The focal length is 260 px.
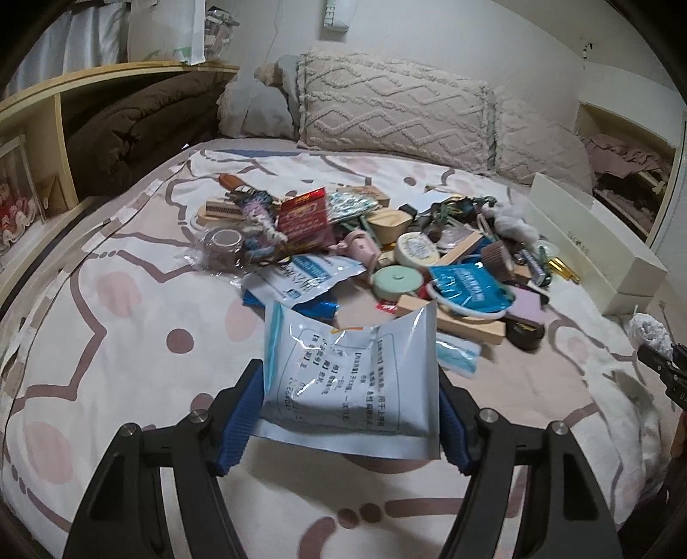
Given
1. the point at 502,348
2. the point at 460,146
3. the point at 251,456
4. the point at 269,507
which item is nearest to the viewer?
the point at 269,507

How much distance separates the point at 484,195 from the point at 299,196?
0.421 m

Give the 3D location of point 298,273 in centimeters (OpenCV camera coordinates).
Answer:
(-3.6, -1.9, 22.2)

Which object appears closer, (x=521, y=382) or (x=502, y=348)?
(x=521, y=382)

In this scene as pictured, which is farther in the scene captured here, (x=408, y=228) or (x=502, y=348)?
(x=408, y=228)

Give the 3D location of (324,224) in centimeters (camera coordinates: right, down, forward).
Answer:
(-1.5, -6.4, 23.3)

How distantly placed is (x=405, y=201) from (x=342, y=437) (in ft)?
1.335

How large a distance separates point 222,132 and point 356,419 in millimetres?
956

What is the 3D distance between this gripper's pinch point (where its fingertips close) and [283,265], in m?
0.127

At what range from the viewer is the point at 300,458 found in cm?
12.8

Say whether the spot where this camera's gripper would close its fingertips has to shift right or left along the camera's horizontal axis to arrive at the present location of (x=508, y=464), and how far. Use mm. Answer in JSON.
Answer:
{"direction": "right", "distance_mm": 46}

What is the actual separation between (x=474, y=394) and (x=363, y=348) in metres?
0.117

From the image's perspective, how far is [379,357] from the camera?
4.28 inches

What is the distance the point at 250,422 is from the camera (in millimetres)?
90

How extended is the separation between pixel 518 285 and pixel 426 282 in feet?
0.412

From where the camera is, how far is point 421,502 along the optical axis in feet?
0.360

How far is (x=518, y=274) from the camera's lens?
27.9cm

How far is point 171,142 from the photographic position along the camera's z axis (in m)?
0.500

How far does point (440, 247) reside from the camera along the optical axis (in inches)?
11.54

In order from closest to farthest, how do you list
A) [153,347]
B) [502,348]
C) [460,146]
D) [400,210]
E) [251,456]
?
[251,456], [153,347], [502,348], [400,210], [460,146]

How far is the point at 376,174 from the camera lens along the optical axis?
47.8cm

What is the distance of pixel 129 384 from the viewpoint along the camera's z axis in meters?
0.133

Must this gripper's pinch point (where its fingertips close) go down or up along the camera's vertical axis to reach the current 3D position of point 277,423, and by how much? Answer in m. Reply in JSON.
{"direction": "down", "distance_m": 0.019}

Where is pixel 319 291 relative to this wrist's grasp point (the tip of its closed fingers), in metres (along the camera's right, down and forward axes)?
(-0.017, -0.038, 0.078)

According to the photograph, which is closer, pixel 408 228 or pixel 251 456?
pixel 251 456

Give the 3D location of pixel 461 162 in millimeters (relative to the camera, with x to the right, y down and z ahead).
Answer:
(412, -454, 756)

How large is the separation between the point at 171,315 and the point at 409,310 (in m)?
0.199
